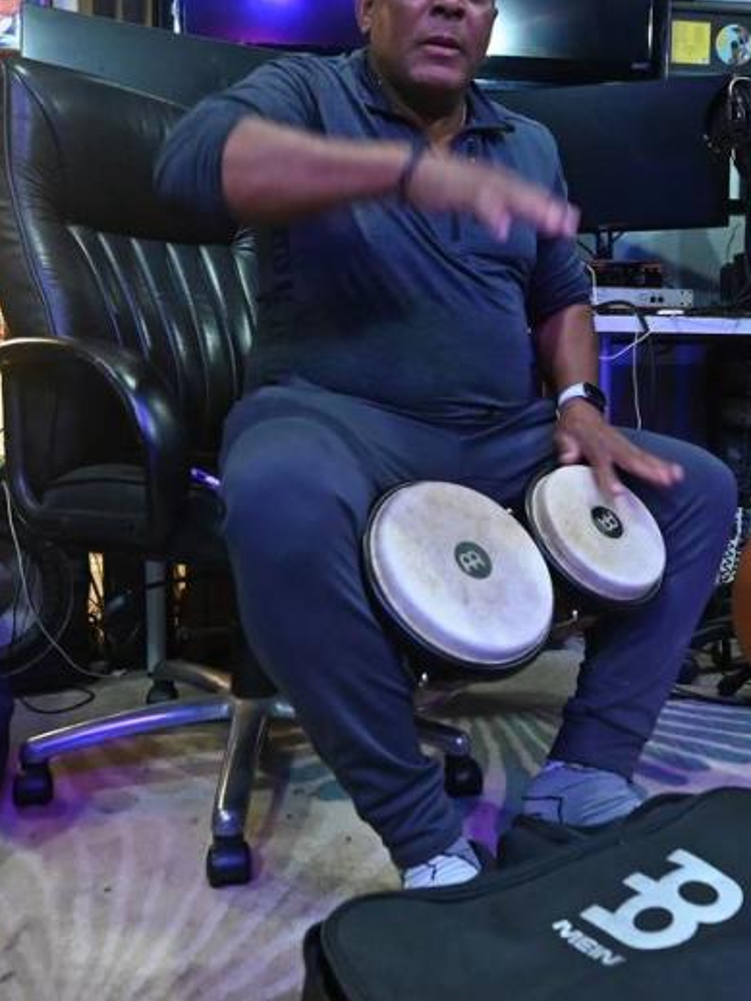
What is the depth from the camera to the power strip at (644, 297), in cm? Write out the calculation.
Edge pixels: (593, 298), (694, 299)
True span across the view ≈ 28.1 cm
Span in the image = √((694 − 593)² + (299 − 298)²) = 101 px
Focal length ≈ 970 px
Depth = focal length × true span / span in the image = 970 × 28.1 / 101 = 269.9 cm
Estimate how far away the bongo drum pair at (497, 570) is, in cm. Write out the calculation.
Edge pixels: (364, 563), (667, 563)
True span across the view ≈ 36.0 cm
Span in the image = 667 − 364 = 303 px
Depth = focal length × true span / span in the image = 970 × 36.0 / 303 = 115.2 cm
